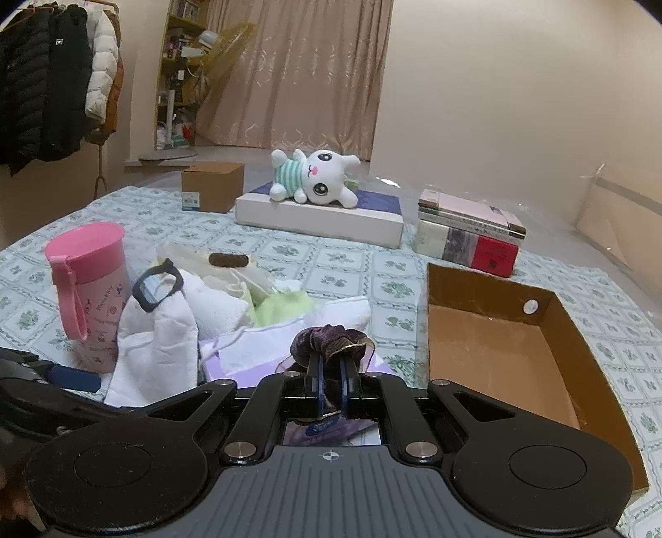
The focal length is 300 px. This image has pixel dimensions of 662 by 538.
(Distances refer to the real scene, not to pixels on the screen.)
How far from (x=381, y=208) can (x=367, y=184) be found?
545mm

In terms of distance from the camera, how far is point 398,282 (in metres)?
0.496

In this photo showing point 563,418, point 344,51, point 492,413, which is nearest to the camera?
point 492,413

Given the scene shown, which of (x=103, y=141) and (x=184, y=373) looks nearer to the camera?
(x=184, y=373)

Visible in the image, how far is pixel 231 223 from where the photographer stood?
0.658 m

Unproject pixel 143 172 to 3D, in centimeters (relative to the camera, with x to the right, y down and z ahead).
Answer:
(-112.3, -69.0, 153.7)

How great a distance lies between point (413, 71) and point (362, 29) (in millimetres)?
905

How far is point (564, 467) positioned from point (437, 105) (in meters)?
1.536

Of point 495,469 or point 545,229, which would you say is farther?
point 545,229

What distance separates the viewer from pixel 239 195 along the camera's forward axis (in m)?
0.809

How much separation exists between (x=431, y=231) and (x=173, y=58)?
6.692 feet

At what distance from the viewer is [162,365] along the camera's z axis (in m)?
0.221

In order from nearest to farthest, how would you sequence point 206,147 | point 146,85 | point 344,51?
point 146,85
point 344,51
point 206,147

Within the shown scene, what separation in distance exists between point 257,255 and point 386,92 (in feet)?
3.808

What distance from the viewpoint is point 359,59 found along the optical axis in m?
1.694

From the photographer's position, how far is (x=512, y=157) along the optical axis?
4.102 feet

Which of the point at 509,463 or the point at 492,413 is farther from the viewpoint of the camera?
the point at 492,413

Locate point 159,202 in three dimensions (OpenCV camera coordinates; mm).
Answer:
(-472, -236, 746)

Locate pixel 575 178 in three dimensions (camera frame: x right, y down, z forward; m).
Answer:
(1.329, -0.585, 1.209)

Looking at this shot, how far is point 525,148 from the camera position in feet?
3.985

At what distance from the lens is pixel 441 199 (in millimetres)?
652

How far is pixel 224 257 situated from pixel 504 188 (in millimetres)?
1463

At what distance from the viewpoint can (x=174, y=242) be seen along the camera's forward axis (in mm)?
541
